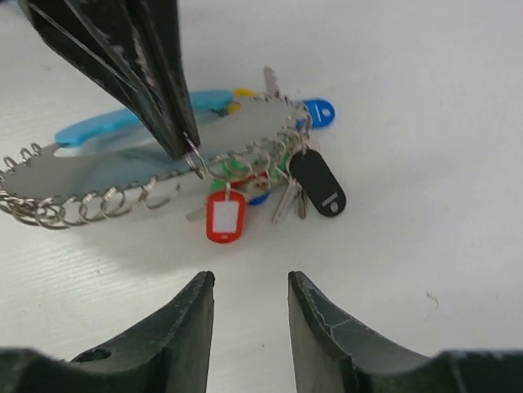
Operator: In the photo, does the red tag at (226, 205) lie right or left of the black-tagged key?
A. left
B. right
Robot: A
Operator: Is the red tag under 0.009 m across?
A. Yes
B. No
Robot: B
